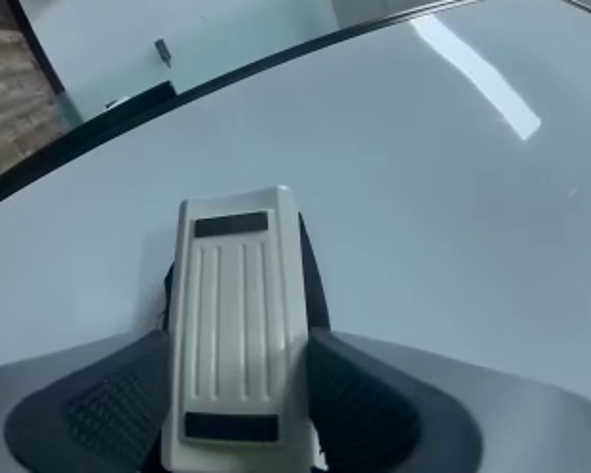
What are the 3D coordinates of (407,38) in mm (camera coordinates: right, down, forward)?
(119, -188, 243)

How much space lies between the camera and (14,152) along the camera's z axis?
104.1 centimetres

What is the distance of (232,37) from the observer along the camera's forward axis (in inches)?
70.30

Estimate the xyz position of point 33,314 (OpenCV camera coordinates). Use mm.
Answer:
(-172, 60, 144)

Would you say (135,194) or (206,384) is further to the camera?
(135,194)

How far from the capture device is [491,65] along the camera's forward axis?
20.2cm

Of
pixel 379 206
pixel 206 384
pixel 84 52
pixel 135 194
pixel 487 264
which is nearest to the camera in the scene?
pixel 206 384

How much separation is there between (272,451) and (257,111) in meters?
0.22

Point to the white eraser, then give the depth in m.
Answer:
(234, 321), 0.099 m

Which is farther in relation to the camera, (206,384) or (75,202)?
(75,202)

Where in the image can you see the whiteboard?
(515,189)

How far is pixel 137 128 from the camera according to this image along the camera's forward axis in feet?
0.77

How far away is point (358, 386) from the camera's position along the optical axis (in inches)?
2.95

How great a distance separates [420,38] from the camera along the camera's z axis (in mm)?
240

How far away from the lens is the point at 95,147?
23.2 centimetres

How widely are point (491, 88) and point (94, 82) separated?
91.62 inches

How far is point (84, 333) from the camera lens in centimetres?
13.5

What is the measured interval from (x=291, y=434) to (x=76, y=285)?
15.6 cm

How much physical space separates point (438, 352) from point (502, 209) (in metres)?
0.08
